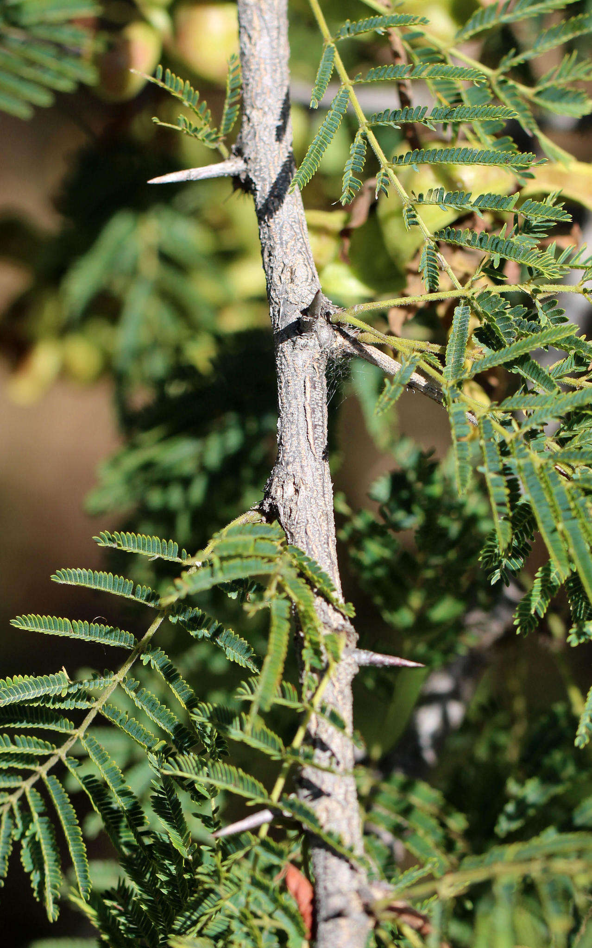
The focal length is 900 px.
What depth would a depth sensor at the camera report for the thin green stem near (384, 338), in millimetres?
166
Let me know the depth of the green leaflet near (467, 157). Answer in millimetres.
175
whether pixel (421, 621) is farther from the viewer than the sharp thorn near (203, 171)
Yep.
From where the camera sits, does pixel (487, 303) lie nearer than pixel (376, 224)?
Yep.
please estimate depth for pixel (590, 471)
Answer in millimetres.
163
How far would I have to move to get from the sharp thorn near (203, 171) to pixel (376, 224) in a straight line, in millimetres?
52
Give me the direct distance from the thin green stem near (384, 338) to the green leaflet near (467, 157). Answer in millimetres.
41
